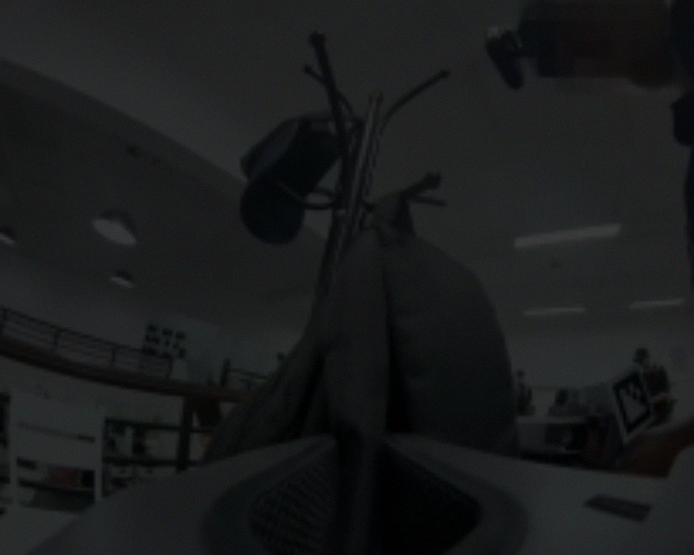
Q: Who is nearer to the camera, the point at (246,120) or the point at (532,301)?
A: The point at (246,120).
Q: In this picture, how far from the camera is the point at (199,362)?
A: About 660cm.
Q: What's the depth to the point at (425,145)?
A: About 251cm.
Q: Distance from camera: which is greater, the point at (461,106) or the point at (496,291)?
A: The point at (496,291).
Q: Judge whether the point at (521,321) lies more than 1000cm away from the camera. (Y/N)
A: N.
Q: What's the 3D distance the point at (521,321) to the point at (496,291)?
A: About 133cm.
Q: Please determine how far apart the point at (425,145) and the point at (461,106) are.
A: About 59cm.
